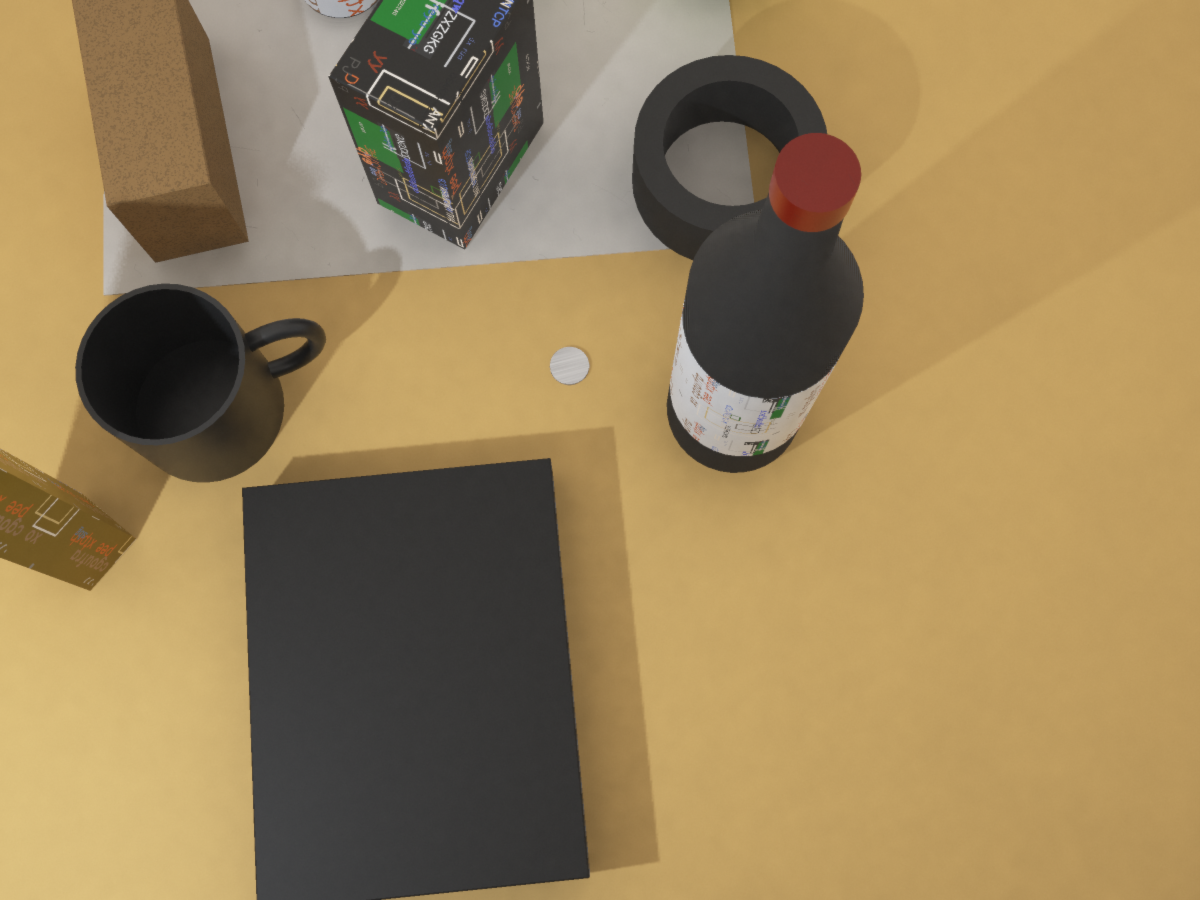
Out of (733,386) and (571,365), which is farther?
(571,365)

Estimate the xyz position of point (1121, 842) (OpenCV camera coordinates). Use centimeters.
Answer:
(27.3, 20.6, 69.7)

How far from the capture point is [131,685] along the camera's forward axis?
0.72m

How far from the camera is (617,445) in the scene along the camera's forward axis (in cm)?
74.8

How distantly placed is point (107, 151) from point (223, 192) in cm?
6.2

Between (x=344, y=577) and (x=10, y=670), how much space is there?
19.5cm

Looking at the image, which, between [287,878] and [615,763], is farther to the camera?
[615,763]

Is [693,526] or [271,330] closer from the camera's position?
[271,330]

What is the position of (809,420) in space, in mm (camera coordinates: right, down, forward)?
(118, -17, 752)

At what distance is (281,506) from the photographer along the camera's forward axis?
27.55 inches

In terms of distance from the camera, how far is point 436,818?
66.2 cm

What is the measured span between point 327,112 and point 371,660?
1.095 feet

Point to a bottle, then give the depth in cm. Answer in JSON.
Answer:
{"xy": [768, 312], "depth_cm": 53.5}

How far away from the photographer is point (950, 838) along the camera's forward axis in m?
0.70

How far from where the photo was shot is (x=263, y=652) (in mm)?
682

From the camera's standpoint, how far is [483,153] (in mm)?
717

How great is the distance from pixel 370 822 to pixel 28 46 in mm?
511

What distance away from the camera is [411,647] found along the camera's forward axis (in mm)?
682
